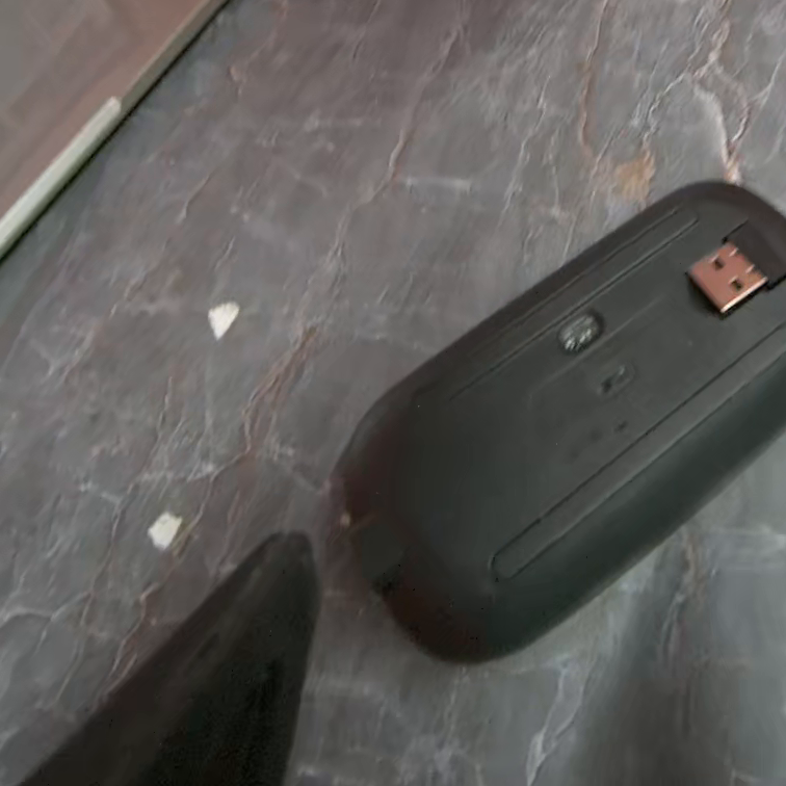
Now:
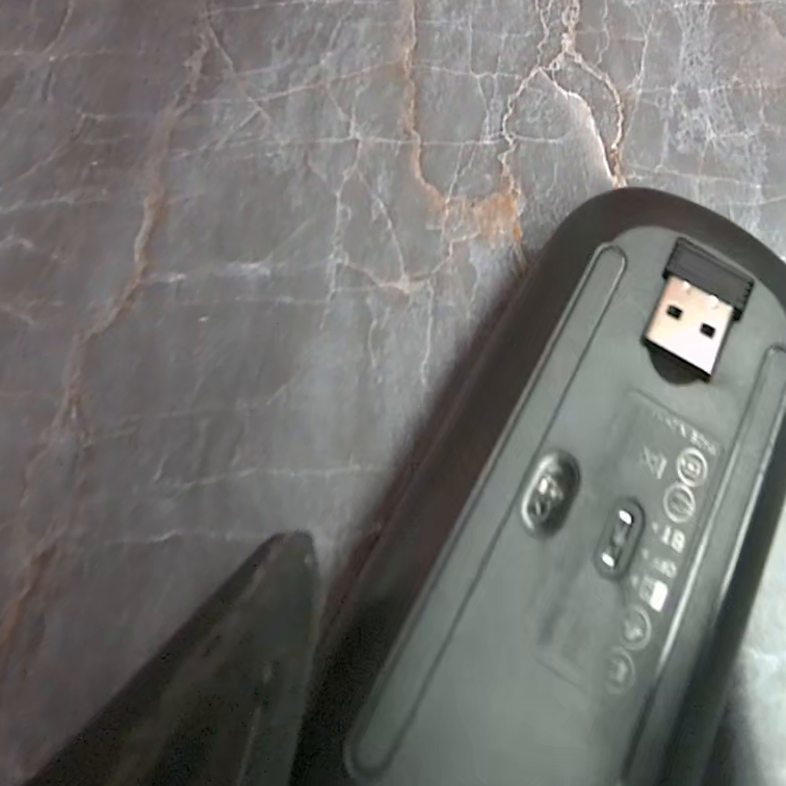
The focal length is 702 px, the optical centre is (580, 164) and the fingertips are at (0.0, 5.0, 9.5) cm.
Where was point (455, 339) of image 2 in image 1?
[578, 253]
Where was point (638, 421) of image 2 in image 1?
[662, 321]
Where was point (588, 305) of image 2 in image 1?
[653, 237]
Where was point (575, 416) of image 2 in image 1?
[615, 297]
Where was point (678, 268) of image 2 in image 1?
[735, 239]
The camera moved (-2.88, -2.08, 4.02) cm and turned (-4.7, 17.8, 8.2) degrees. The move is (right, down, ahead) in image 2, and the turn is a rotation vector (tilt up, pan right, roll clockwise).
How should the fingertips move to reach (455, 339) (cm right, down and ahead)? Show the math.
Match in image 1: (578, 253)
Lens distortion: small
Corrected for the turn = (578, 253) rotated by (4.7, -17.8, -8.2) degrees = (363, 213)
Parallax in y = 213 - 339 = -126 px
Pixels from centre = 213 - 164 = 49 px
Depth = (focal length * move down - pixels from centre * move ahead) / parallax = (702 * (-2.08) - 49 * 4.02) / (-126) = (-1460.16 - 196.98) / (-126) = -1657.14 / (-126) = 13.2 cm
Right of the camera ≈ -2.3 cm
Down from the camera ≈ 3.1 cm
Offset = (right, down, depth) - fingertips = (-2.3, 3.1, 13.2) - (0.0, 5.0, 9.5) = (-2.3, -1.9, 3.7) cm
Would the fingertips close on that exact spot? no
